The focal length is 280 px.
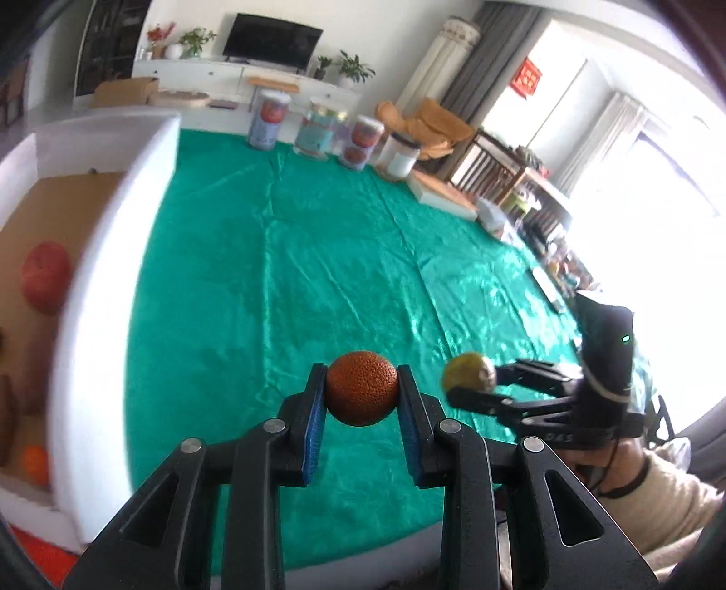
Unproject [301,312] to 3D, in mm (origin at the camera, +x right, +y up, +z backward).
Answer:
(-63, -13, -299)

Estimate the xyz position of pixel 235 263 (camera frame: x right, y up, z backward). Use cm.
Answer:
(-14.3, 4.2, -30.0)

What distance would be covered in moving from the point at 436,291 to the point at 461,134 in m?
2.316

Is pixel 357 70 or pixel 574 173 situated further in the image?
pixel 574 173

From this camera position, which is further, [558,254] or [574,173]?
[574,173]

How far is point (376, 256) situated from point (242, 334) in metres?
0.238

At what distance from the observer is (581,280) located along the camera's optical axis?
3.350 feet

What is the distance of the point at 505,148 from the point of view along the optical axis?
189.7 centimetres

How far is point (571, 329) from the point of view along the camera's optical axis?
25.07 inches

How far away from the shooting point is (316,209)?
1.420 ft

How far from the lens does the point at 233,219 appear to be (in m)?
0.341

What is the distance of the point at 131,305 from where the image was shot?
20.7cm

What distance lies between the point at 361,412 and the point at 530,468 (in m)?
0.066

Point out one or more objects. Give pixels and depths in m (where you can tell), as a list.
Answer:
- small round fruit (362, 388): 0.104 m
- green cloth (282, 254): 0.339 m
- red apple (46, 278)
- small orange fruit (35, 464)
- white box (109, 254)

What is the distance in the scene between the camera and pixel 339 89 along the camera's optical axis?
2155mm

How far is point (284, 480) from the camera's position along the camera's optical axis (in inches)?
2.50

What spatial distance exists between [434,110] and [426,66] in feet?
1.956

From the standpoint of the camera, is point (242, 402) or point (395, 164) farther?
point (395, 164)
